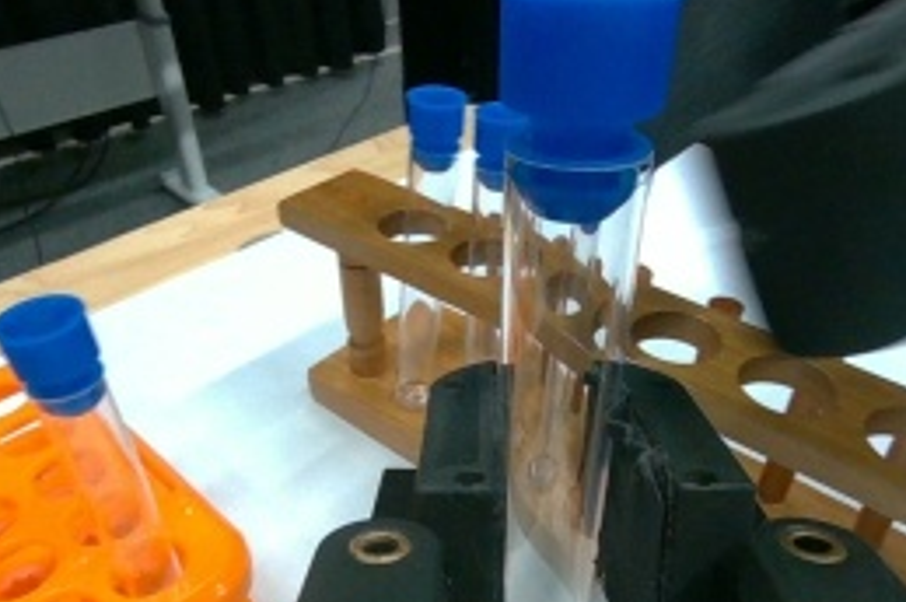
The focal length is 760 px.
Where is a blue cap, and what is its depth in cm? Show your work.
Position in the image: (40, 330)
Edge pixels: (26, 302), (89, 407)
Size in the image = sqrt((89 - 26)^2 + (407 - 302)^2) = 122 px
Actual size: about 2.2 cm
Distance = focal length * actual size / size in the image = 760 * 2.2 / 122 = 13.7 cm
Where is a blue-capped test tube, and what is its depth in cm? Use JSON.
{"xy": [585, 33], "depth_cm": 5.4}
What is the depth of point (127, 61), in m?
1.549
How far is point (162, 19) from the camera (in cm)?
151.5
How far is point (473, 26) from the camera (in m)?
1.341
